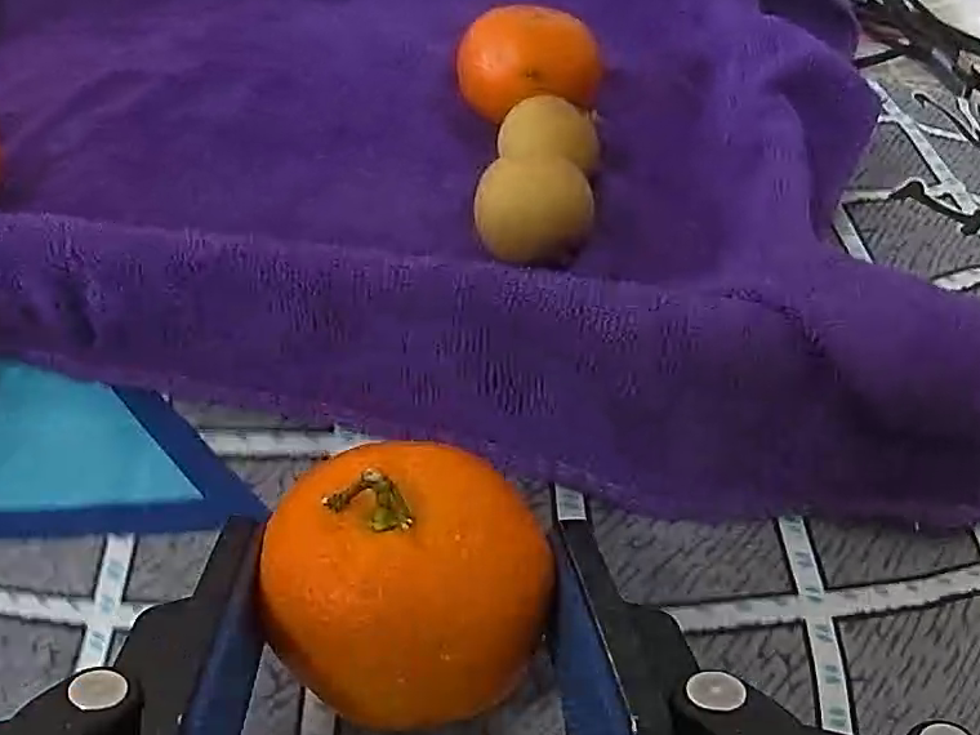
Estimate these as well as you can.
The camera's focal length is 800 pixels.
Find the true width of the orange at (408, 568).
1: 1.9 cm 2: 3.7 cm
2

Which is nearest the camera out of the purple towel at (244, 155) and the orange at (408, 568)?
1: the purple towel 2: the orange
2

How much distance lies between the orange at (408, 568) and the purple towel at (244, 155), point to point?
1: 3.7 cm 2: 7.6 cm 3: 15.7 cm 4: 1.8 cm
3

